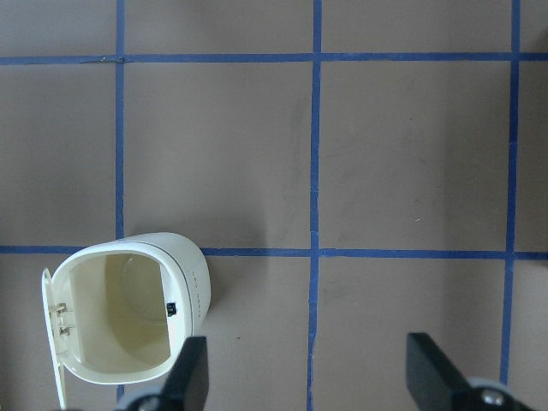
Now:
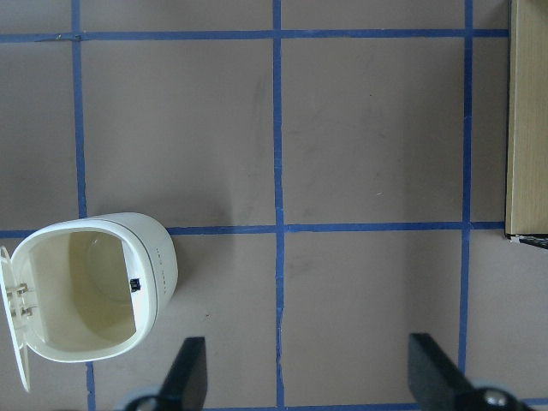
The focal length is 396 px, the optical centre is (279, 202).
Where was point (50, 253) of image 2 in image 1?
[89, 272]
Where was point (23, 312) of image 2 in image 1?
[61, 331]
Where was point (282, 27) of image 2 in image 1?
[323, 50]
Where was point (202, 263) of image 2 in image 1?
[235, 285]
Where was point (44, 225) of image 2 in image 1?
[84, 244]
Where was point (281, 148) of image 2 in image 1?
[318, 171]
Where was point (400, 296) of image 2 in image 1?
[438, 327]
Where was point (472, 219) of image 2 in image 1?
[516, 249]
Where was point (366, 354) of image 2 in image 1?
[401, 386]
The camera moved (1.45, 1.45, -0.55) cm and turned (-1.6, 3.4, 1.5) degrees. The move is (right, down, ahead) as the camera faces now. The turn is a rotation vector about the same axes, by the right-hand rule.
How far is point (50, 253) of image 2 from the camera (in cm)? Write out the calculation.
Match in image 1: (89, 272)
Lens distortion: small
Corrected for the turn = (89, 272) rotated by (1.6, -3.4, -1.5) degrees = (62, 268)
Disparity in y = 268 - 253 = 15 px
Pixels from centre = 268 - 202 = 66 px
Depth = (focal length * move down - pixels from centre * move ahead) / disparity = (396 * 1.45 - 66 * (-0.55)) / 15 = (574.2 - (-36.3)) / 15 = 610.5 / 15 = 40.7 cm
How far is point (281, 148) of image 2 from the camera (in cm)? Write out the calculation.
Match in image 1: (318, 171)
Lens distortion: small
Corrected for the turn = (318, 171) rotated by (1.6, -3.4, -1.5) degrees = (293, 159)
Disparity in x = 293 - 281 = 12 px
Pixels from centre = 293 - 279 = 14 px
Depth = (focal length * move right - pixels from centre * move ahead) / disparity = (396 * 1.45 - 14 * (-0.55)) / 12 = (574.2 - (-7.7)) / 12 = 581.9 / 12 = 48.5 cm
